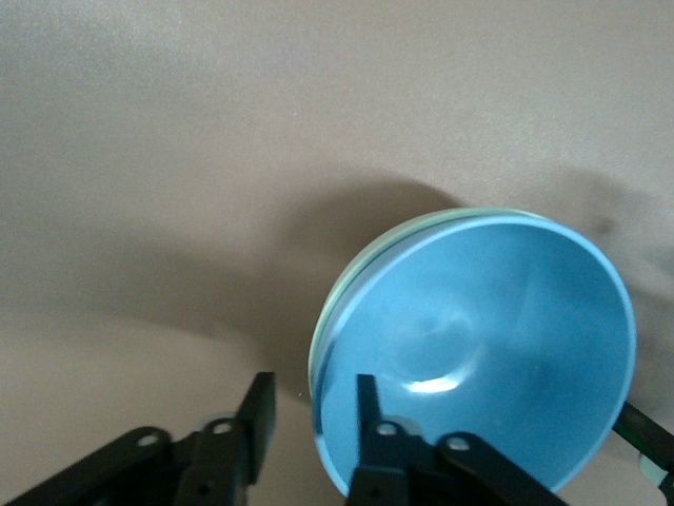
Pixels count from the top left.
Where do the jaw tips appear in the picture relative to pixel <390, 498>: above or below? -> above
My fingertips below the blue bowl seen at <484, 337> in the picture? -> yes
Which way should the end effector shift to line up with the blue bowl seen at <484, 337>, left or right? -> right
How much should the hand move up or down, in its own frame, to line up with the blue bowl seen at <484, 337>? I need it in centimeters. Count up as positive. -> +2.0
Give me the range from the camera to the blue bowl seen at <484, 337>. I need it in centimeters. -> 19.7
